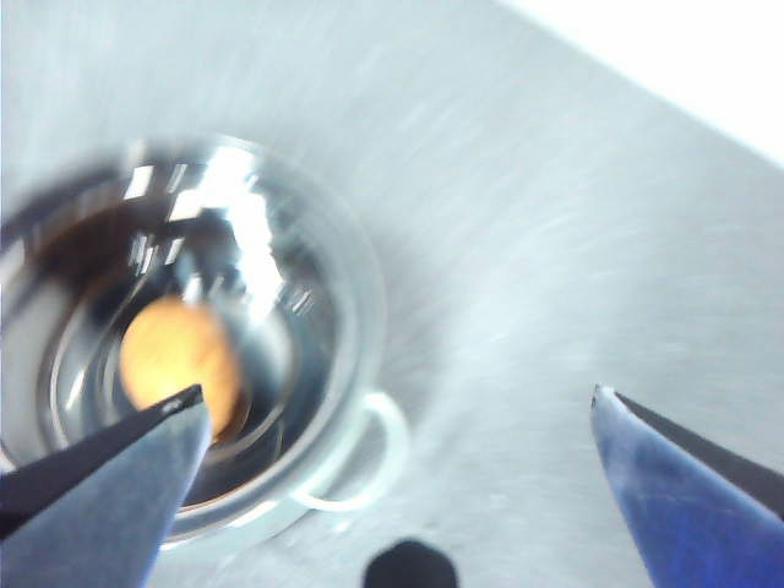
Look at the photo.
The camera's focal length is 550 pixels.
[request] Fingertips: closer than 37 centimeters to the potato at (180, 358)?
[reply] yes
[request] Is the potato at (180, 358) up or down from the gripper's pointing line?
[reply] down
